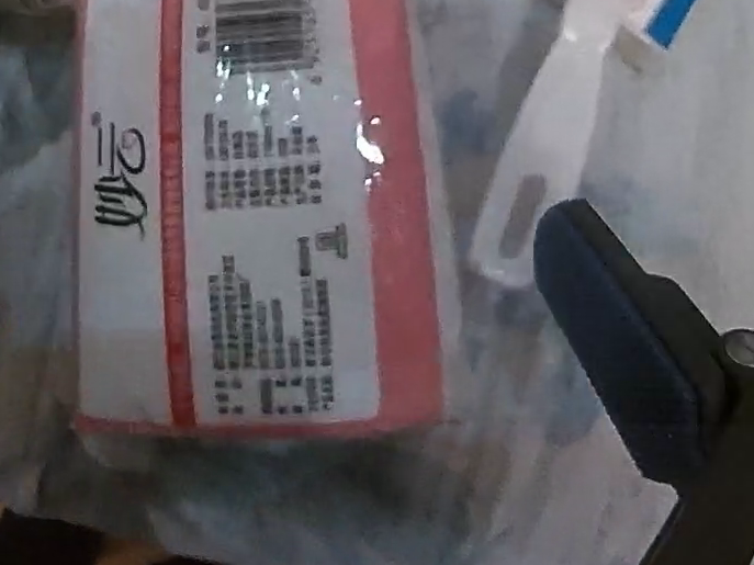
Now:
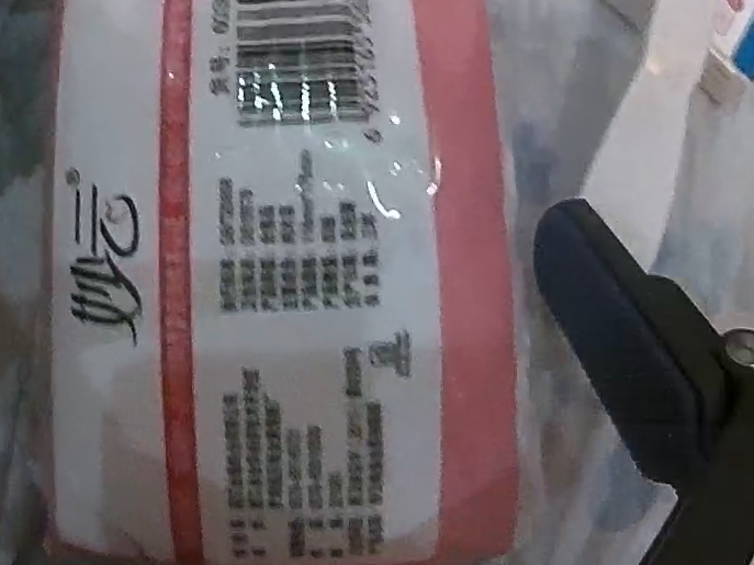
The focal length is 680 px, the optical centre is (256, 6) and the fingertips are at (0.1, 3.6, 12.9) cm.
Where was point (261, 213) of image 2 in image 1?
[233, 137]
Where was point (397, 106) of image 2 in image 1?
[334, 60]
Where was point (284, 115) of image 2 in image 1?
[250, 66]
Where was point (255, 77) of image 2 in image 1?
[228, 40]
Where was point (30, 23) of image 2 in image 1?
[57, 17]
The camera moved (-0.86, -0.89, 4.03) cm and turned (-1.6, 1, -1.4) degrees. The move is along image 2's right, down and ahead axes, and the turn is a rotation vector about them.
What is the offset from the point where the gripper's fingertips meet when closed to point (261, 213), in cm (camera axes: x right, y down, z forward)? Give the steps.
Match in image 1: (233, 137)
Lens distortion: small
With the camera's turn undone = (233, 137) rotated by (1.6, -1, 1.4) degrees = (218, 117)
Shift in y = 117 - 213 = -96 px
Pixels from centre = 117 - 6 = 111 px
Depth = (focal length * move down - pixels from centre * move ahead) / shift = (680 * (-0.89) - 111 * 4.03) / (-96) = (-605.2 - 447.33) / (-96) = -1052.53 / (-96) = 11.0 cm
Right of the camera = (x - centre x) * depth / focal length = (261 - 256) * 11.0 / 680 = 0.1 cm
Down from the camera = (y - centre y) * depth / focal length = (213 - 6) * 11.0 / 680 = 3.3 cm
Offset = (right, down, depth) - fingertips = (0.1, 3.3, 11.0) - (0.1, 3.6, 12.9) = (0.0, -0.3, -1.9) cm
Between the fingers? yes
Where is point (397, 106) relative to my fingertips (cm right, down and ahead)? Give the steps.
Match in image 1: (334, 60)
Lens distortion: small
With the camera's turn undone = (334, 60) rotated by (1.6, -1, 1.4) degrees = (321, 43)
Shift in x = 321 - 397 = -76 px
Pixels from centre = 321 - 256 = 65 px
Depth = (focal length * move right - pixels from centre * move ahead) / shift = (680 * (-0.86) - 65 * 4.03) / (-76) = (-584.8 - 261.95) / (-76) = -846.75 / (-76) = 11.1 cm
Right of the camera = (x - centre x) * depth / focal length = (397 - 256) * 11.1 / 680 = 2.3 cm
Down from the camera = (y - centre y) * depth / focal length = (106 - 6) * 11.1 / 680 = 1.6 cm
Offset = (right, down, depth) - fingertips = (2.3, 1.6, 11.1) - (0.1, 3.6, 12.9) = (2.2, -2.0, -1.8) cm
Between the fingers? no
